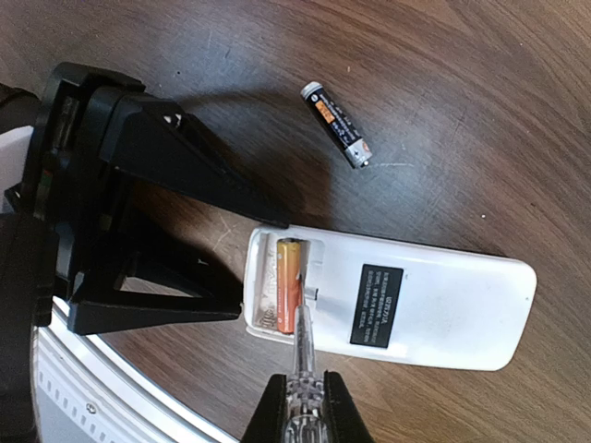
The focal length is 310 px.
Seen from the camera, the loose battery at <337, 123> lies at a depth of 0.127 m.
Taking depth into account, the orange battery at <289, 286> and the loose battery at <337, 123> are 0.072 m apart.
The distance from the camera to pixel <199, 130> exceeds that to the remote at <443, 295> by 0.024 m.
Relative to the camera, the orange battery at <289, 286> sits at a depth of 0.132 m.
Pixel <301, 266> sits 0.134 m from the camera.
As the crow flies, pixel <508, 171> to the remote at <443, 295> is 0.068 m.
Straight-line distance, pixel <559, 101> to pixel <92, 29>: 0.281 m.
